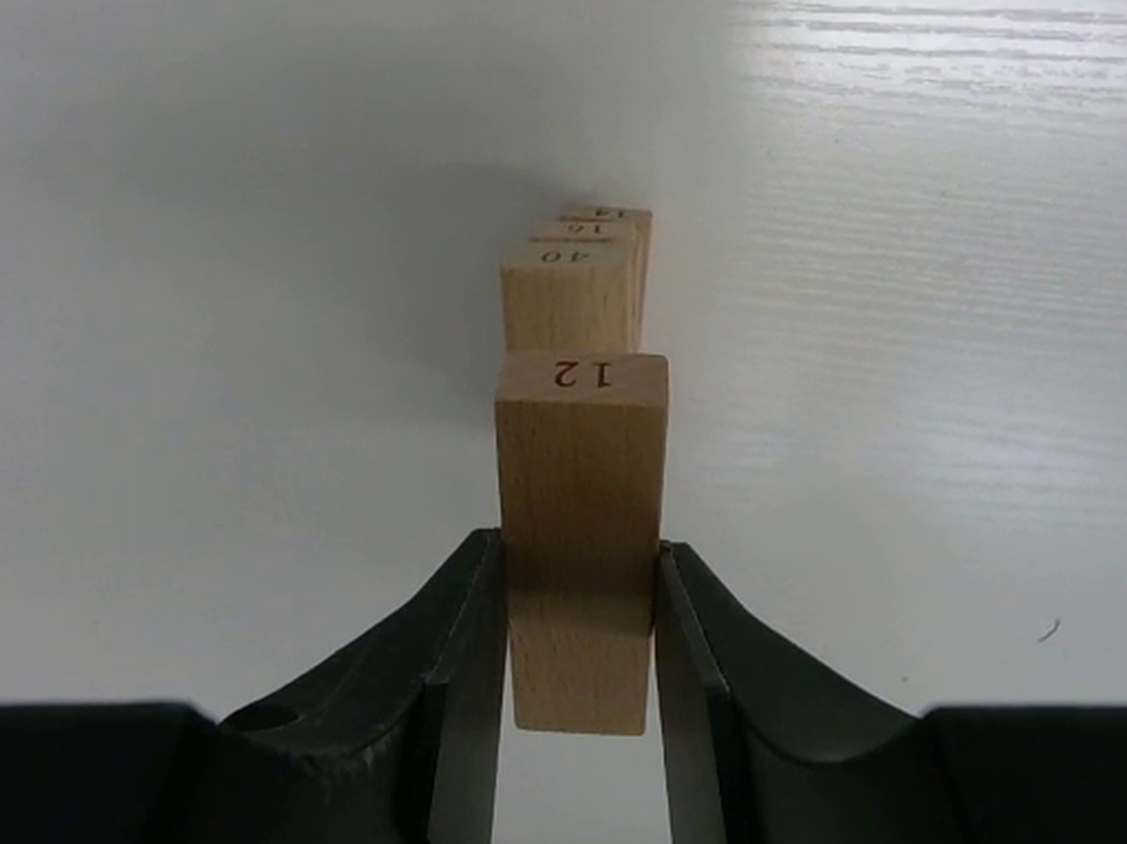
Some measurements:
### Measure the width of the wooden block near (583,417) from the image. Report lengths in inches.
Roughly 0.9 in.

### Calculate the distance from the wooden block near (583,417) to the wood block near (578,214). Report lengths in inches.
Roughly 5.0 in.

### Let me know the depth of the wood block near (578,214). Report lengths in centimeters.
Roughly 23.5 cm.

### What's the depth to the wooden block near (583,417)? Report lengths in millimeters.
Roughly 122 mm.

